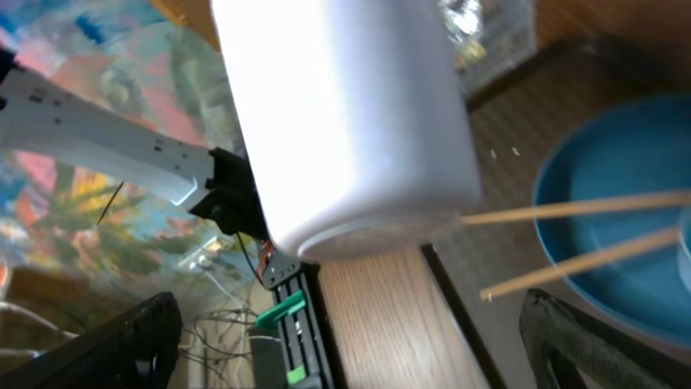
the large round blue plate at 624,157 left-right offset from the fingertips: Right: 263 millimetres
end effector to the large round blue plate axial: 240 millimetres
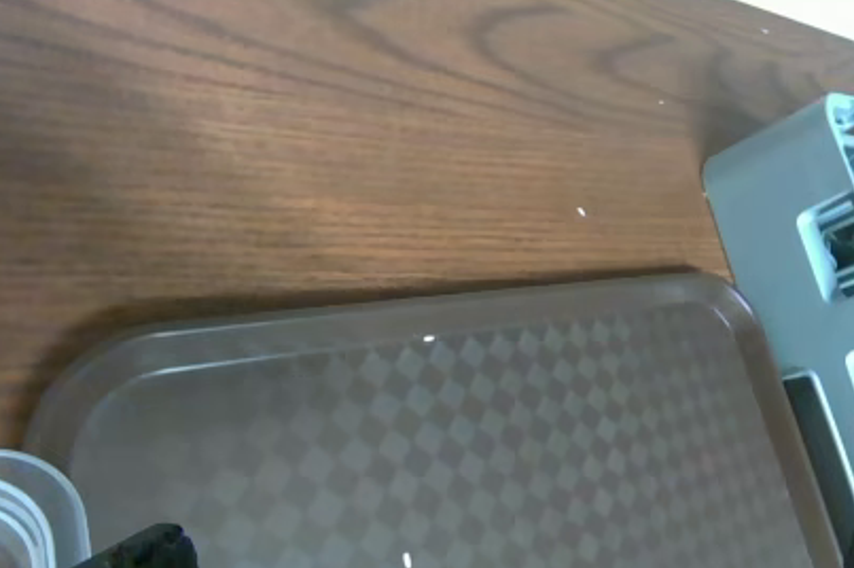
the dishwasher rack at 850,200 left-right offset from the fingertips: Right: 212 millimetres
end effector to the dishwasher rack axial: 358 millimetres
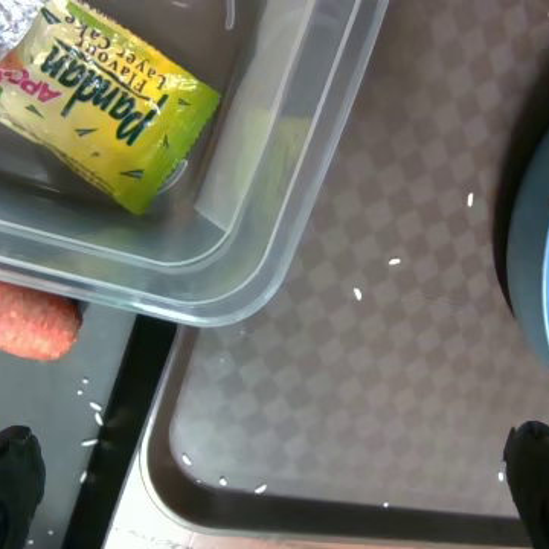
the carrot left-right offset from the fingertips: Left: 89 millimetres
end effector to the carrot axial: 77 millimetres
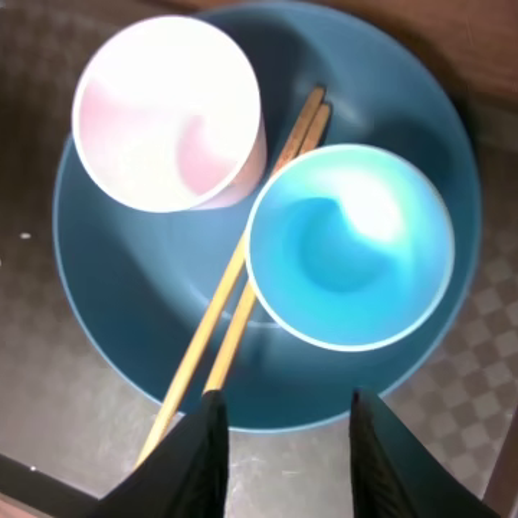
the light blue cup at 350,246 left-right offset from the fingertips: Right: 39 millimetres
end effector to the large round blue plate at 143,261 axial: 170 millimetres
